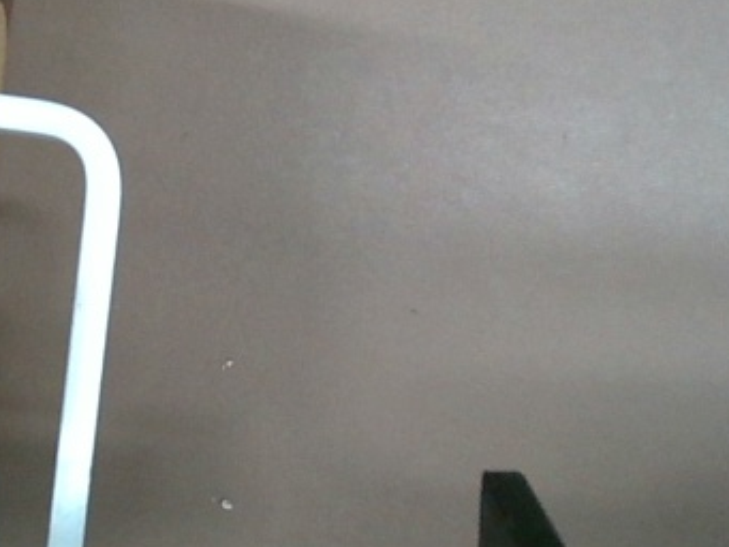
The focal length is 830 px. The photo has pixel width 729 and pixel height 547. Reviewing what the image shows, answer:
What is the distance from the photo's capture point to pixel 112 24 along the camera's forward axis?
313 millimetres

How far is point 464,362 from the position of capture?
0.346 meters

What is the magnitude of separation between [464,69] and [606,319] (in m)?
0.119

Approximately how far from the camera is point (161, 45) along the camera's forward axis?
0.317 m

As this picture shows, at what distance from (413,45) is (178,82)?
0.097 m

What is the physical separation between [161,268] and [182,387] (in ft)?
0.156

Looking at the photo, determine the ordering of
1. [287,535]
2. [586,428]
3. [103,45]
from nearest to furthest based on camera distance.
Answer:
[103,45] < [287,535] < [586,428]

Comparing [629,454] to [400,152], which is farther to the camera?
[629,454]

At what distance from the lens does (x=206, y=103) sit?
32.1cm

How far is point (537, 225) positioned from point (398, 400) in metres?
0.092

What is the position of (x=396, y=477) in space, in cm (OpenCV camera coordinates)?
(1.2, 8.1, 34.3)

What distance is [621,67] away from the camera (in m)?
0.354

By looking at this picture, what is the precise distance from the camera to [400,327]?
34.0 centimetres

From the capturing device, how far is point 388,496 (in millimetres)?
342

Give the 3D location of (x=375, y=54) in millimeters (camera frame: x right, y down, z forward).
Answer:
(4, -89, 334)

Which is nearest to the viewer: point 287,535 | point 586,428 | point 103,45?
point 103,45

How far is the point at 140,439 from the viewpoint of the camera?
32.2 centimetres

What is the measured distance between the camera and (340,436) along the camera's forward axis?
338mm

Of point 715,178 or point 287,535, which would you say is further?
point 715,178

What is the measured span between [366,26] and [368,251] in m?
0.091

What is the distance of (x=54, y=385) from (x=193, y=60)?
5.44 inches

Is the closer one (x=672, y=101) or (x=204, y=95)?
(x=204, y=95)

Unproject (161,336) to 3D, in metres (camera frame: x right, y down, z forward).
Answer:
(-0.080, 0.025, 0.322)
